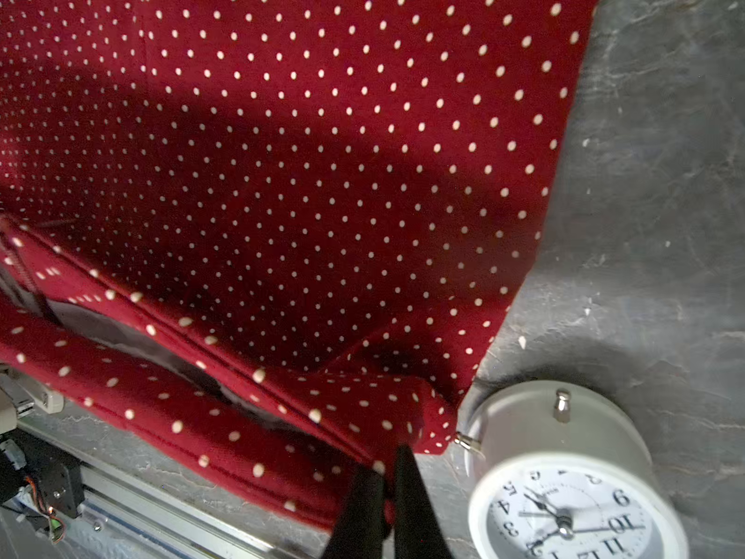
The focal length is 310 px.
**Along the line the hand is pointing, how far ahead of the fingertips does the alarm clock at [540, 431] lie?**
3.1 centimeters.

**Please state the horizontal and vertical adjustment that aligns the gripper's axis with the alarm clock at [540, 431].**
Right: 6.3 centimeters, down: 2.6 centimeters.

